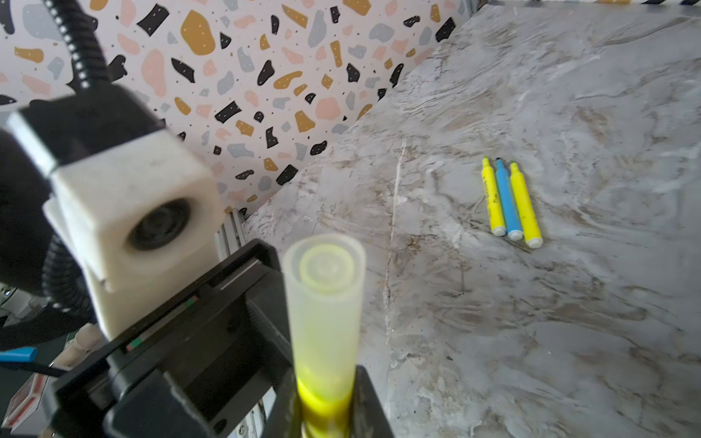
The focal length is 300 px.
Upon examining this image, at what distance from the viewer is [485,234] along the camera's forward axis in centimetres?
39.2

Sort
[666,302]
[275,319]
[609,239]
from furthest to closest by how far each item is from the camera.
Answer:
[609,239] > [666,302] > [275,319]

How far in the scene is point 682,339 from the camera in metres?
0.27

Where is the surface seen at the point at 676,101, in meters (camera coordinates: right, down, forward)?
(0.371, -0.127, 0.376)

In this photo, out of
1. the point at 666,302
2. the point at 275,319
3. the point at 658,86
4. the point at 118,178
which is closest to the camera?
the point at 118,178

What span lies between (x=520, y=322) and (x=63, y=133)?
1.218ft

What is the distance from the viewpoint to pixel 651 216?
326 millimetres

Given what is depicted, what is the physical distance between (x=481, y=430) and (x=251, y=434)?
273 millimetres

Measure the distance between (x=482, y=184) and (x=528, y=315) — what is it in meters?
0.17

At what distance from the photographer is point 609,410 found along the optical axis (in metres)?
0.27

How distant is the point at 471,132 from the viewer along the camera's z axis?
19.49 inches

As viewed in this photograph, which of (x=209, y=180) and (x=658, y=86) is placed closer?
(x=209, y=180)

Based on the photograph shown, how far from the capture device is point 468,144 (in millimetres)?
483

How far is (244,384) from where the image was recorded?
0.483 ft

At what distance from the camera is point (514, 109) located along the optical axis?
0.48 metres

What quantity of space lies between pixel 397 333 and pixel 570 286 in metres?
0.18

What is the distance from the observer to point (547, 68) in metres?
0.49

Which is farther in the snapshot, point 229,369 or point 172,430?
point 229,369

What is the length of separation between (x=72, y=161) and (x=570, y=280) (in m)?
0.39

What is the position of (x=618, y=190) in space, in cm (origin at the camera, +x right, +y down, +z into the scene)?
(28.8, -3.0, 35.3)

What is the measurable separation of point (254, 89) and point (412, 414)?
0.58 meters

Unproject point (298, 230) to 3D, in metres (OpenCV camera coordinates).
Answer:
(-0.100, 0.020, 0.561)

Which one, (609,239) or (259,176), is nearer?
(609,239)
